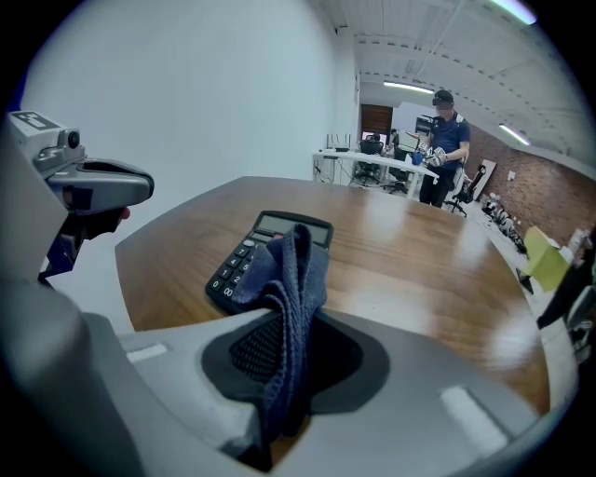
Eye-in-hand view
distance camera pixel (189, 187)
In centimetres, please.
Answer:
about 44.2 cm
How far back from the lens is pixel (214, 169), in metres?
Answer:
about 0.507 m
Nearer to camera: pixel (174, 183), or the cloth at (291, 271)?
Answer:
the cloth at (291, 271)
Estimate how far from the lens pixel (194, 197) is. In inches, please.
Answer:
about 18.4 in
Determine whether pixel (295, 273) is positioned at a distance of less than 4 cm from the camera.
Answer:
no
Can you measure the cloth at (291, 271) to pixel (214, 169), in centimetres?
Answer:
about 61.9 cm
